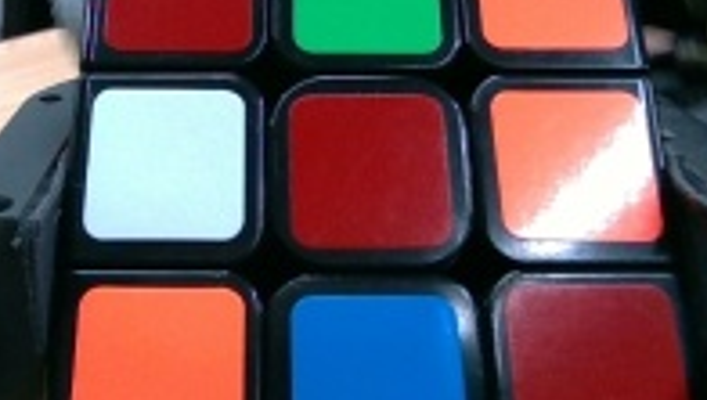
The camera is separated from the surface at (539, 131) by 9 cm.
A string stretched from the surface at (189, 383) to the surface at (463, 236) would measure 3 cm.
Looking through the camera, the surface at (420, 52) is about 9 cm away.
The surface at (189, 383) lies at roughly 7 cm from the camera.
From the viewpoint of this photo, the surface at (88, 340) is 7 cm away.
The image puts the surface at (229, 63) at a depth of 8 cm.
In camera coordinates, the surface at (463, 236) has a depth of 8 cm.
From the lens, the surface at (135, 41) is about 8 cm away.
